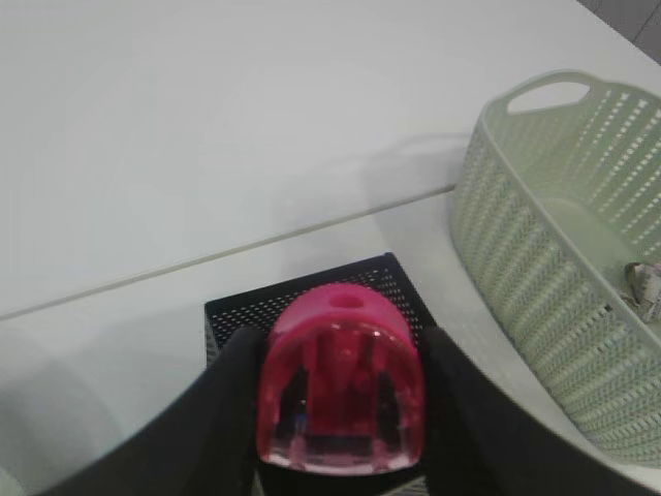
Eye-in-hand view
**i need the depth for the point at x=112, y=373
Round it.**
25 cm.

**Depth of the point at x=491, y=63 from the viewer? Round it.**
50 cm.

**Do you think the point at x=90, y=388 or the point at x=337, y=173 is closer to the camera?**
The point at x=90, y=388.

**What depth would a depth sensor at the camera report for the point at x=490, y=81? Round it.**
48 cm.

**Between the point at x=337, y=173 and the point at x=90, y=388, what's the distance? Round it.**
20 cm.

**What's the camera's distance to the point at x=470, y=162? Round it.**
29 cm.

